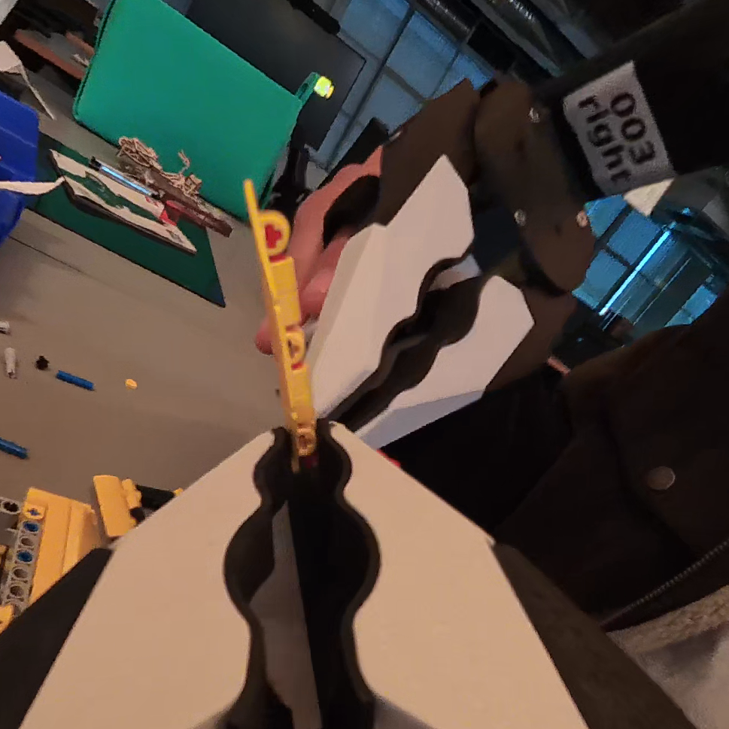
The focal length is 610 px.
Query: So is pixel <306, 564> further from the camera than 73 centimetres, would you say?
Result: Nope
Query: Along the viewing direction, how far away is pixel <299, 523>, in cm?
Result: 39.0 centimetres
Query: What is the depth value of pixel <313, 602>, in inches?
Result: 12.7 inches
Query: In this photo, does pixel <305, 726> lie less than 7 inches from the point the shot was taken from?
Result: Nope
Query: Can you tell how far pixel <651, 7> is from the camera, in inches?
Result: 205.7 inches
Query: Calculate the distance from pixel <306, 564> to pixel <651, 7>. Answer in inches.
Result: 231.2 inches
